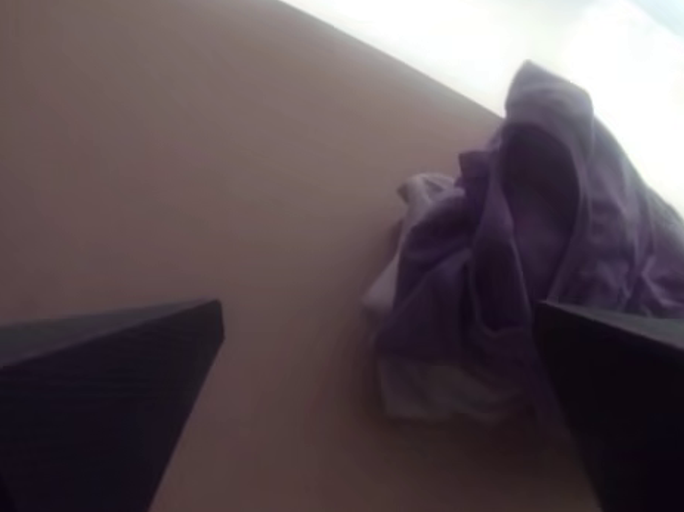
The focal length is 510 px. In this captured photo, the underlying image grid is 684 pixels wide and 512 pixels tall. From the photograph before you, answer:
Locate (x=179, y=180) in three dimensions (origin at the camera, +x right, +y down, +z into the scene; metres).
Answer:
(-0.156, -0.069, 0.466)

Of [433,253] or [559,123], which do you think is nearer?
[559,123]

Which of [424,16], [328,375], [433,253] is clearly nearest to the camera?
[433,253]

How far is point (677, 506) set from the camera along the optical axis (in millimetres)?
55

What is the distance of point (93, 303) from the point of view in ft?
1.330

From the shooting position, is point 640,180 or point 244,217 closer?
point 640,180

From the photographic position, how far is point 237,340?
16.45 inches

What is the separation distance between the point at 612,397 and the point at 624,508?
0.021 meters

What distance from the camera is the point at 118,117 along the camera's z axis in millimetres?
483

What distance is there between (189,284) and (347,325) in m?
0.141

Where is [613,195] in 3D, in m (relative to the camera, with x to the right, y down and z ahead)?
(0.192, -0.039, 0.321)

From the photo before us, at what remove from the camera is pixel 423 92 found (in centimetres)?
56.4

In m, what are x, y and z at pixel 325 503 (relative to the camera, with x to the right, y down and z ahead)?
(-0.016, 0.200, 0.374)

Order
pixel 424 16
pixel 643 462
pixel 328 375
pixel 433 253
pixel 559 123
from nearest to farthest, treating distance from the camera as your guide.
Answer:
pixel 643 462, pixel 559 123, pixel 433 253, pixel 328 375, pixel 424 16

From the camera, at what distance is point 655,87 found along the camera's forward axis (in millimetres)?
559

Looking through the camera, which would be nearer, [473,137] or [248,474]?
[248,474]

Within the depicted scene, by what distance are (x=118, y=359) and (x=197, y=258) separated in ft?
1.246

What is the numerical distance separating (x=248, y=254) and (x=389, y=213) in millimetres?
141

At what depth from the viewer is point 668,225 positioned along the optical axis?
0.363 metres

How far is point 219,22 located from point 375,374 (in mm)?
442

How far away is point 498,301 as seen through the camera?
319 mm

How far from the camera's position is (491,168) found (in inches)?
12.78

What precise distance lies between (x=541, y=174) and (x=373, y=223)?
200 mm
